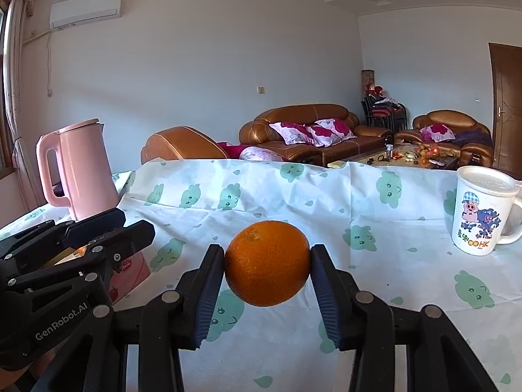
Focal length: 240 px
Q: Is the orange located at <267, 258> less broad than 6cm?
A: yes
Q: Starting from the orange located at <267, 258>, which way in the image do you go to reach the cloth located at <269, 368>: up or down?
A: down
